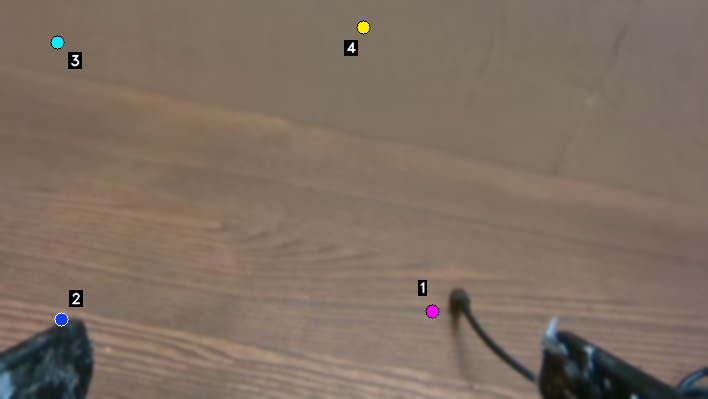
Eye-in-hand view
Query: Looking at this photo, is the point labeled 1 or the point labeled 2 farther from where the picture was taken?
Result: The point labeled 1, by depth.
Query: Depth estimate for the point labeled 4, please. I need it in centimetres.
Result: Roughly 55.0 cm from the viewpoint.
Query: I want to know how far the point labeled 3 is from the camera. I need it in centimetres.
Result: Close to 55.3 cm.
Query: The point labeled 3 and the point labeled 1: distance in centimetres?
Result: It comes to 55.4 cm.
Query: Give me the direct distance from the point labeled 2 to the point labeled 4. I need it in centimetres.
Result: Straight line: 43.7 cm.
